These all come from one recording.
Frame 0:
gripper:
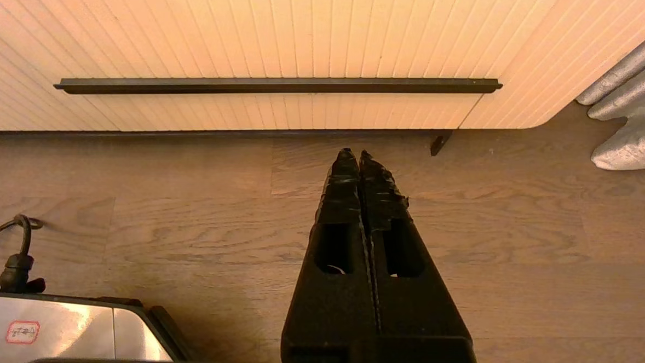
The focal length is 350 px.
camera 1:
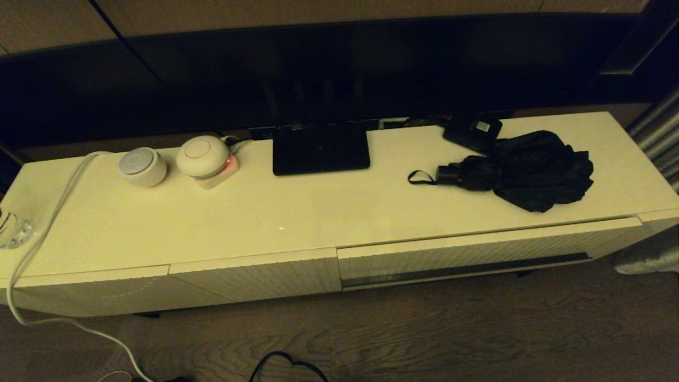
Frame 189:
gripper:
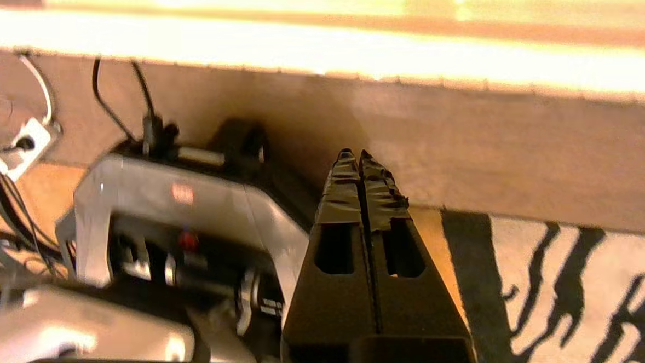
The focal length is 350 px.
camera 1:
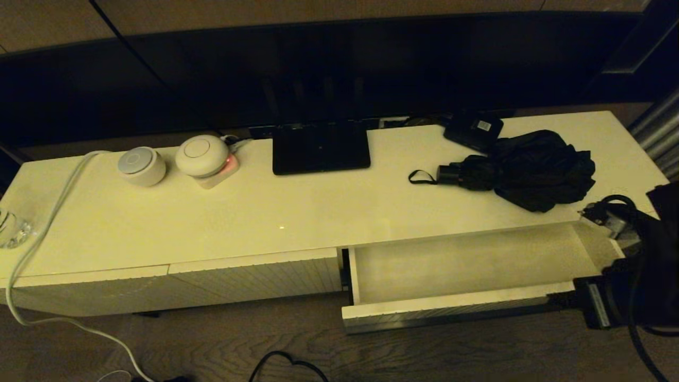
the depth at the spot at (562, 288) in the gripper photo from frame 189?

0.666 m.

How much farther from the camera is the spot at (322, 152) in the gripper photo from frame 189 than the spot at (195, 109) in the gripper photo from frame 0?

0.131 m.

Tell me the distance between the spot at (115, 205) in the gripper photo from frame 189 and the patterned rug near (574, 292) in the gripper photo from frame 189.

0.832 m.

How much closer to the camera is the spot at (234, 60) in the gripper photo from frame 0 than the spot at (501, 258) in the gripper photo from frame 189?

0.234 m.

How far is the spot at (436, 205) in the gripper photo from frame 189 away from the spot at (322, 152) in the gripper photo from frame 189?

0.237 m.

